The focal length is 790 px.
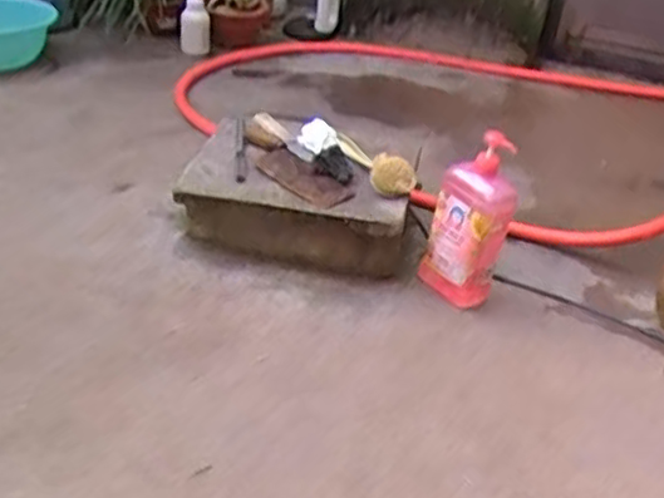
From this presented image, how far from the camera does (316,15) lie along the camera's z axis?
246.2 centimetres

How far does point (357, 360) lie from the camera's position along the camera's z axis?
3.845 feet

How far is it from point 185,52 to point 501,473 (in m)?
1.53

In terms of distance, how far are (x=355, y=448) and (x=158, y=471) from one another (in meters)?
0.25

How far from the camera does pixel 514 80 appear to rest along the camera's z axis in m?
2.35

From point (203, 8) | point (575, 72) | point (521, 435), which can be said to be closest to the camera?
point (521, 435)

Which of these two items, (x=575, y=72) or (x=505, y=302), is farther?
(x=575, y=72)

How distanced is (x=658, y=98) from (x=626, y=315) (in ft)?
4.31

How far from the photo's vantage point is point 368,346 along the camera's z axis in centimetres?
120.2

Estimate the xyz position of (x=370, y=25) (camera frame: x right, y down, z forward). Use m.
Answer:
(0.121, -0.693, 2.486)

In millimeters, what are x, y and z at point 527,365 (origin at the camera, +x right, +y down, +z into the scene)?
(299, 178, 1192)

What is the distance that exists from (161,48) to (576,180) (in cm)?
112.4

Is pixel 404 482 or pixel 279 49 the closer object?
pixel 404 482

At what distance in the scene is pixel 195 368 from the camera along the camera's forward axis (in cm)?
112.2

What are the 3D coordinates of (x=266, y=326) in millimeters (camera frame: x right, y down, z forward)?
(-100, 120, 1211)

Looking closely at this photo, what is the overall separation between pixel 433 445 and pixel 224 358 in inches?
12.98

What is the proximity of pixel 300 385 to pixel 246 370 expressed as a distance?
82 mm

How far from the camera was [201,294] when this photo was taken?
4.121 ft

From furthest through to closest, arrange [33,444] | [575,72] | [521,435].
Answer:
[575,72]
[521,435]
[33,444]

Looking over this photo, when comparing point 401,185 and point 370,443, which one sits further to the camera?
point 401,185

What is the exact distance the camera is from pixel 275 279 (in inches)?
51.56

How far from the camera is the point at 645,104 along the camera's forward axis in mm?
2350

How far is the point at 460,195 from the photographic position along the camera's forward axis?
48.89 inches
